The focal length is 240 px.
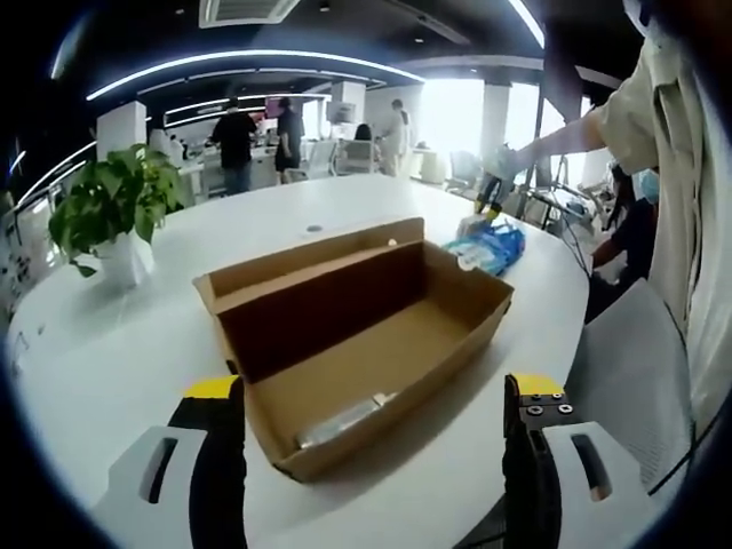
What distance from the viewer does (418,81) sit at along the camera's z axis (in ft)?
14.16

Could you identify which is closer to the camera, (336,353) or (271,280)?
(336,353)

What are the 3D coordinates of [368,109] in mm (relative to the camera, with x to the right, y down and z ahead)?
(-161, -4356, 5390)

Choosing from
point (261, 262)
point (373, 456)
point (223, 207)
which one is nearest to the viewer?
point (373, 456)

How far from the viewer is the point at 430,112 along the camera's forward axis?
14.634 feet

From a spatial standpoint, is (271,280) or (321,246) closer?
(271,280)

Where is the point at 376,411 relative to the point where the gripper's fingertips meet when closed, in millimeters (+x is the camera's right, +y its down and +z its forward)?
(4, 38, 11)

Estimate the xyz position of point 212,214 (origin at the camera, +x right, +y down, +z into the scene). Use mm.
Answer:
(-569, -203, 689)

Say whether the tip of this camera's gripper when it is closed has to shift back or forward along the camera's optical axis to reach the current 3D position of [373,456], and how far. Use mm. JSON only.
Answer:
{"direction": "forward", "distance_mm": 48}

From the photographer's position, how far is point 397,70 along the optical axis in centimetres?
386.3

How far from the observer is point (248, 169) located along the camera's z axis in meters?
2.34

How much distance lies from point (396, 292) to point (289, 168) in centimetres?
266.3

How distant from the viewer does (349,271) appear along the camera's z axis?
0.920 feet

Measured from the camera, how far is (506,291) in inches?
10.27

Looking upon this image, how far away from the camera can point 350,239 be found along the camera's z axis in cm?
45.1

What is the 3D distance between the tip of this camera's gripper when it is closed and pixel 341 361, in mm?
153

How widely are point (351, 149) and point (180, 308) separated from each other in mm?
2915

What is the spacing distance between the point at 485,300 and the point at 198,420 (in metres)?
0.31

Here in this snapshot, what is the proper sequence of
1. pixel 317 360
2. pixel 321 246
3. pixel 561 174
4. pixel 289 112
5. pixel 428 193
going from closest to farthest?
pixel 317 360, pixel 321 246, pixel 428 193, pixel 561 174, pixel 289 112

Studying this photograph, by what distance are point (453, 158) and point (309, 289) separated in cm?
293.3

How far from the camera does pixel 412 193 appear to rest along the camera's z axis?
941 millimetres

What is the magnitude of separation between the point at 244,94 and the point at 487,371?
6.90 metres

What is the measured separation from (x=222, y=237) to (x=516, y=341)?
673 millimetres

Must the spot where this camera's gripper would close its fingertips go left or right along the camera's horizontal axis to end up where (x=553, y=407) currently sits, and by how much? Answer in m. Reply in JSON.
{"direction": "right", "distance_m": 0.073}

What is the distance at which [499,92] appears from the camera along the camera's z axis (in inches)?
132.04

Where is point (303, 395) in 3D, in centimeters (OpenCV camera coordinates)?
(-7.4, 12.7, 22.1)

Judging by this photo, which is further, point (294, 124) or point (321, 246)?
point (294, 124)
